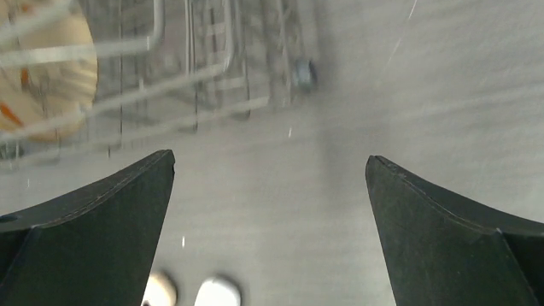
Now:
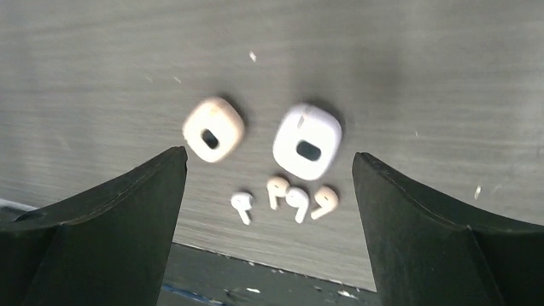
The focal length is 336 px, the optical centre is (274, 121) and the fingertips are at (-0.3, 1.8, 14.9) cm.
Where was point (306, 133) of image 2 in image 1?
[214, 302]
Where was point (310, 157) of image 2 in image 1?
out of view
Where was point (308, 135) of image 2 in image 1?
[215, 303]
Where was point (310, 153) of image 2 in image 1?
out of view
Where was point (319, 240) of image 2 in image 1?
out of view
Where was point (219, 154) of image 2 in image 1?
out of view
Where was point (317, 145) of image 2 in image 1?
out of view
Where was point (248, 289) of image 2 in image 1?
out of view
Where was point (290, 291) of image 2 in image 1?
out of view
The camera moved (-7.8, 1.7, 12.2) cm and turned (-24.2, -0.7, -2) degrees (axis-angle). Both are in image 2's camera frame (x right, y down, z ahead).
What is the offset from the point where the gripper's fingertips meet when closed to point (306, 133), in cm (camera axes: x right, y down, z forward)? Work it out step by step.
In image 1: (214, 302)
Lens distortion: small
Without the rotation = (214, 302) rotated by (24.2, 0.7, 2) degrees = (222, 143)
Shift in x = 222 - 306 = -84 px
Pixels from centre = 222 - 274 = -52 px
Depth = (focal length * move right - pixels from centre * move ahead) / shift = (336 * (-7.8) - (-52) * 12.2) / (-84) = (-2620.8 - (-634.4)) / (-84) = -1986.4 / (-84) = 23.6 cm
Right of the camera = (x - centre x) * depth / focal length = (306 - 274) * 23.6 / 336 = 2.2 cm
Down from the camera = (y - centre y) * depth / focal length = (133 - 121) * 23.6 / 336 = 0.8 cm
From the fingertips = (right, down, depth) - fingertips = (2.2, 0.8, 23.6) - (-0.3, 1.8, 14.9) = (2.5, -1.0, 8.7) cm
Would closing now pinch that exact spot? no
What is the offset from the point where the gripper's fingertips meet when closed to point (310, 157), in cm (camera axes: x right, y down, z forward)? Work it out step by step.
In image 1: out of view, so can't triangulate
Depth by eye ≈ 23.7 cm
Right of the camera = (x - centre x) * depth / focal length = (310 - 274) * 23.7 / 336 = 2.5 cm
Down from the camera = (y - centre y) * depth / focal length = (157 - 121) * 23.7 / 336 = 2.5 cm
From the fingertips = (right, down, depth) - fingertips = (2.5, 2.5, 23.7) - (-0.3, 1.8, 14.9) = (2.8, 0.7, 8.8) cm
Would closing now pinch that exact spot? no
